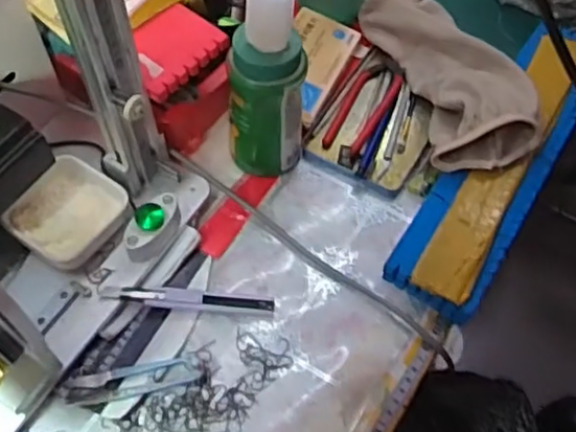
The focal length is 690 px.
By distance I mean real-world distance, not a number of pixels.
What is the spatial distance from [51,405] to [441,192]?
0.35m

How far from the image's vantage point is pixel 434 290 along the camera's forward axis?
54.2 centimetres

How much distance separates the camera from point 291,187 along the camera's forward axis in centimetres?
62.4

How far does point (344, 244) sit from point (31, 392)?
26.4 centimetres

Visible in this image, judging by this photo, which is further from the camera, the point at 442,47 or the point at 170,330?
the point at 442,47

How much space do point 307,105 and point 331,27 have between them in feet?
0.32

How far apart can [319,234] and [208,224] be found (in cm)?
9.7

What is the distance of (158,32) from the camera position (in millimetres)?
541

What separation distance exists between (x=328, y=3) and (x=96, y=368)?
1.332 ft

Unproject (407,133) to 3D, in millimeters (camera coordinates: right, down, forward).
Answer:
(114, -79, 647)

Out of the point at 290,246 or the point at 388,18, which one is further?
the point at 388,18

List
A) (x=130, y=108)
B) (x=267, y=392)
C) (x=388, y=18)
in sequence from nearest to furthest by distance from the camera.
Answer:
(x=130, y=108), (x=267, y=392), (x=388, y=18)

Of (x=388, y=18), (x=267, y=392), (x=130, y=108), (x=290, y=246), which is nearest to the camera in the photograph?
(x=130, y=108)

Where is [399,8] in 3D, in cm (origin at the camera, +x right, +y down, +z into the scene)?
(11.4, -21.1, 67.8)

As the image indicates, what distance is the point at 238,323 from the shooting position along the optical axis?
56.1 cm

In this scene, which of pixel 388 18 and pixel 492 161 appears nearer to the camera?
pixel 492 161

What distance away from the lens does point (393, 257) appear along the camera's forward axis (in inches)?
22.22

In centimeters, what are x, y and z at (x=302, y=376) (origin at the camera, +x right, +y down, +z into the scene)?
(1.2, 12.2, 54.5)

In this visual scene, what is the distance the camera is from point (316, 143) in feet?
2.11

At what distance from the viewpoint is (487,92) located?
593 millimetres

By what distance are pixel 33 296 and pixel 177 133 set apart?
0.611 ft

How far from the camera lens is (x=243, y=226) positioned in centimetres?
60.2

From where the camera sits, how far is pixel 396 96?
666mm
